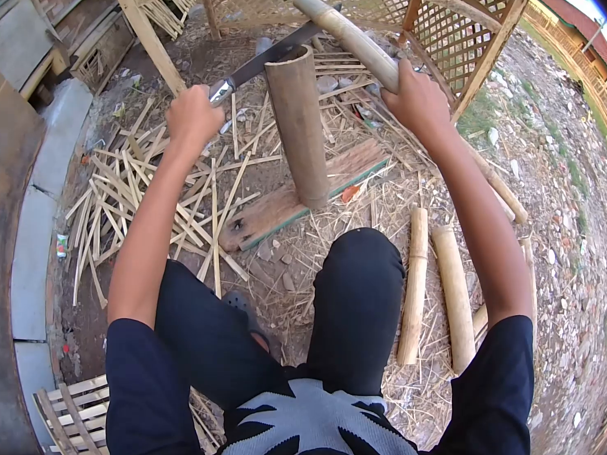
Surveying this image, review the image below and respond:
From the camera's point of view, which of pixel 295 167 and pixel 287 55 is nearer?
pixel 287 55

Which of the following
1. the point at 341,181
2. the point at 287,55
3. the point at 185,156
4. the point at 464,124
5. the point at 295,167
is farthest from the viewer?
the point at 464,124

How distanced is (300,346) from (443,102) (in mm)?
728

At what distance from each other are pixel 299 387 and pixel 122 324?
1.079 feet

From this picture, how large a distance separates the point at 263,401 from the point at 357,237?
34.9 centimetres

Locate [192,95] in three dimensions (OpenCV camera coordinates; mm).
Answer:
(-158, -195, 303)

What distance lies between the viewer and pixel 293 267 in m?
0.81

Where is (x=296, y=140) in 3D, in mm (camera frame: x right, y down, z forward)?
(-14, -190, 528)

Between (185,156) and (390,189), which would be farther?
(390,189)

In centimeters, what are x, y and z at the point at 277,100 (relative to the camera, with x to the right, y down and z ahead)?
(-4.5, -23.8, 42.9)

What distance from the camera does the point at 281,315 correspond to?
0.76 metres

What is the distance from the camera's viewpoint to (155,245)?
0.28 metres

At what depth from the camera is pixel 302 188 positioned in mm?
724

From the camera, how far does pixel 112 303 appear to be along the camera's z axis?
0.23 meters

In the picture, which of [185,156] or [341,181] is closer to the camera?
[185,156]

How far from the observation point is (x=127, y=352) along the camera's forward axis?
0.19 meters

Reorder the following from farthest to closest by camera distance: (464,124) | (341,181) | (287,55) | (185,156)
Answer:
(464,124)
(341,181)
(287,55)
(185,156)

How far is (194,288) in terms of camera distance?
14.55 inches

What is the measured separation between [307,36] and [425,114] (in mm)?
275

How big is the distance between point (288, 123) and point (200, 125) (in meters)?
0.21

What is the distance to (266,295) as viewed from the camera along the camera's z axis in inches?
30.52

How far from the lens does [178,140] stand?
0.30m

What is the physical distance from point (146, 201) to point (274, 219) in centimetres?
55.0
